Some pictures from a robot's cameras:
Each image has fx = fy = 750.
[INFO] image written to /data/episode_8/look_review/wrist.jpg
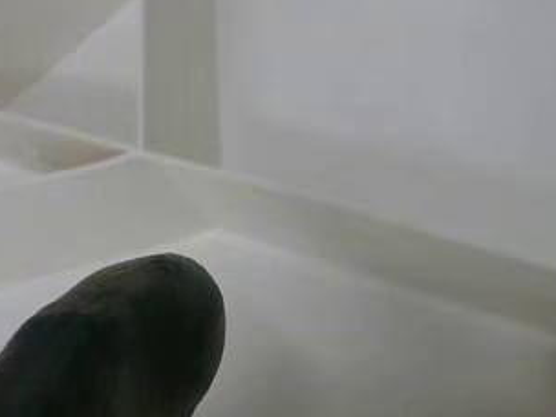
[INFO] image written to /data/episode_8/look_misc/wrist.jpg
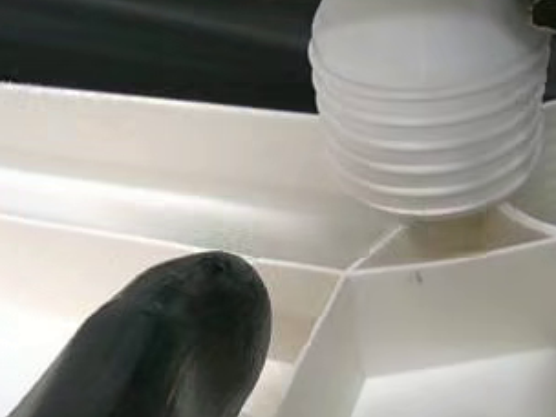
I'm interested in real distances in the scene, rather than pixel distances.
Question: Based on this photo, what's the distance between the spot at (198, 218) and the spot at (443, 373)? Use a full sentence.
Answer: From the spot at (198, 218) to the spot at (443, 373) it is 9.2 centimetres.

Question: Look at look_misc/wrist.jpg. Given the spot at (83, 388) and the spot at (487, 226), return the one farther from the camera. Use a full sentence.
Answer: In terms of distance to the camera, between the spot at (83, 388) and the spot at (487, 226) the larger belongs to the spot at (487, 226).

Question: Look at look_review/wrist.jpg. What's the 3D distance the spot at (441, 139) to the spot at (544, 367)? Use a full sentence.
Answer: The distance of the spot at (441, 139) from the spot at (544, 367) is about 5.9 centimetres.

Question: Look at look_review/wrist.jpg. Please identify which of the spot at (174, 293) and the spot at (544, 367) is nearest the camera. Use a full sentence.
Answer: The spot at (174, 293) and the spot at (544, 367) differ in depth, and the closer of them is the spot at (174, 293).

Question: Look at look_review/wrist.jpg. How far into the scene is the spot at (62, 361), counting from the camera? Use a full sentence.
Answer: The spot at (62, 361) sits 7.0 centimetres from the camera.

